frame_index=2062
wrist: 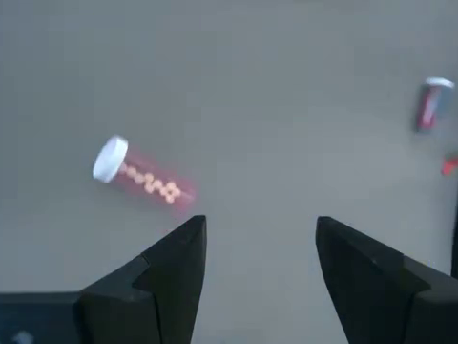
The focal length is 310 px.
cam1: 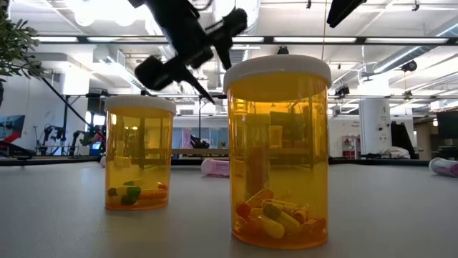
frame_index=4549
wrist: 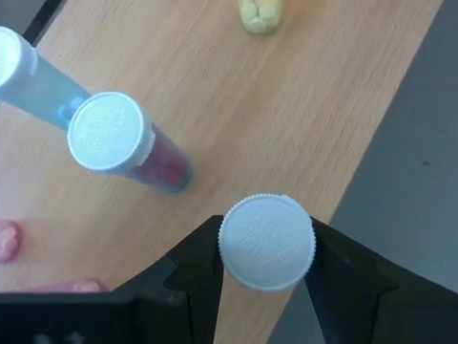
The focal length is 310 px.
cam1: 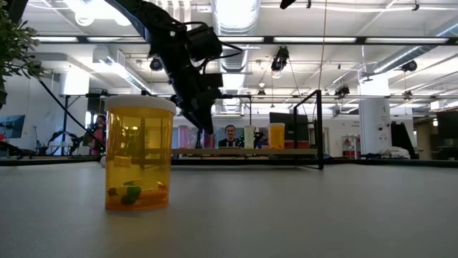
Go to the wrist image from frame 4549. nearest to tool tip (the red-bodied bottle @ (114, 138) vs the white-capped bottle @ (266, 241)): white-capped bottle
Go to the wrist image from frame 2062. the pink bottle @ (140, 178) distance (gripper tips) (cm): 12.1
